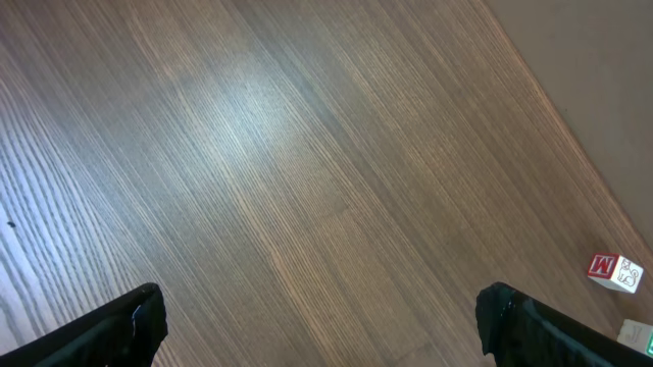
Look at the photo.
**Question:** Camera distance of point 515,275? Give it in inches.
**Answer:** 14.4 in

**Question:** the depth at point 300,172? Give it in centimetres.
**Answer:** 35.4 cm

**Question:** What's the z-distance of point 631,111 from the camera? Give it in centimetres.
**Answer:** 33.5 cm

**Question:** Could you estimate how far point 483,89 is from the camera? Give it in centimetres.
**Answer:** 39.6 cm

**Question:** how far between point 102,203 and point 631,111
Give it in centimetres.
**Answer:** 54.2 cm

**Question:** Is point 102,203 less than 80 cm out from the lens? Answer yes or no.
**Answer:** yes

